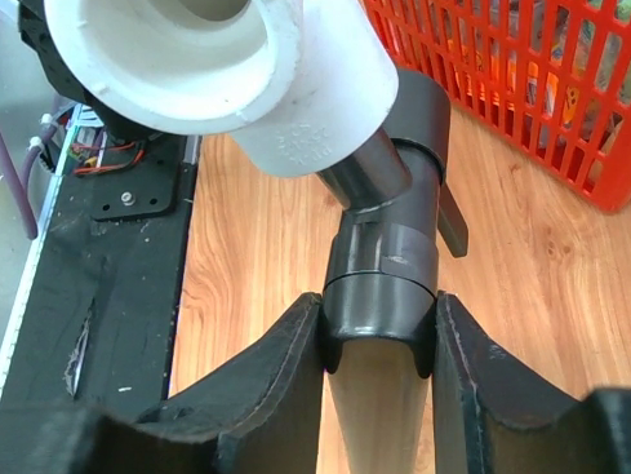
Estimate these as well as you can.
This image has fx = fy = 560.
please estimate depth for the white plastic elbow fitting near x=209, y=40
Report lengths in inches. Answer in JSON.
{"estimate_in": 3.5}

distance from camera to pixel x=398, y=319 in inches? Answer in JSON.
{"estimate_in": 4.8}

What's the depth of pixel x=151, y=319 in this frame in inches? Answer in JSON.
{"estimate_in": 16.1}

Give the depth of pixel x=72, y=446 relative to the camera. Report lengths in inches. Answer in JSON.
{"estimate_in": 1.5}

